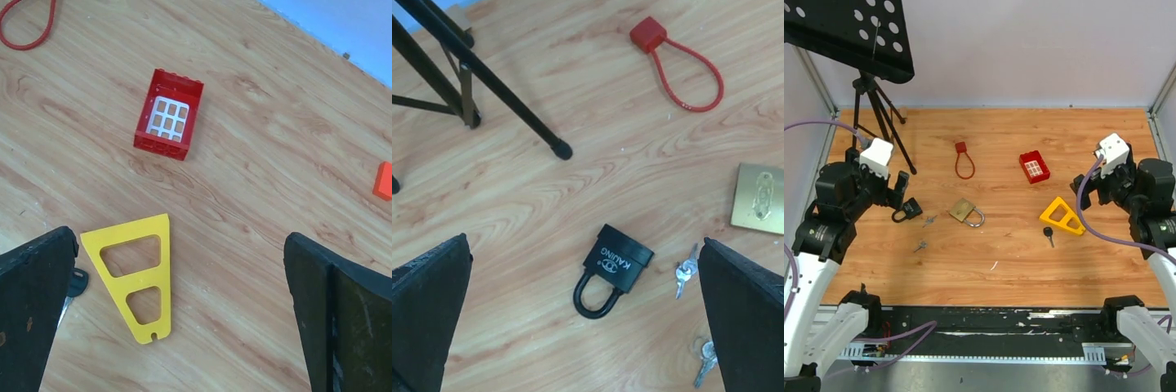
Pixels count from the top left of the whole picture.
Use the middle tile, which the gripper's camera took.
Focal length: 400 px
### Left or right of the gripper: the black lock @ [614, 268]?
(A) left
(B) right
B

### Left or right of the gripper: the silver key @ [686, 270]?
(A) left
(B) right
B

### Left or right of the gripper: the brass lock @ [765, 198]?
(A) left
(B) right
B

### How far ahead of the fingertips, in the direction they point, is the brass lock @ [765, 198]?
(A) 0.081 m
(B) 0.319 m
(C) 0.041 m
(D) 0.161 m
D

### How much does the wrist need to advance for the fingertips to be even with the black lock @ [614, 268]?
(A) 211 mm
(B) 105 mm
B

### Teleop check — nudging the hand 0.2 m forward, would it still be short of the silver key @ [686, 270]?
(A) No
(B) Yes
A

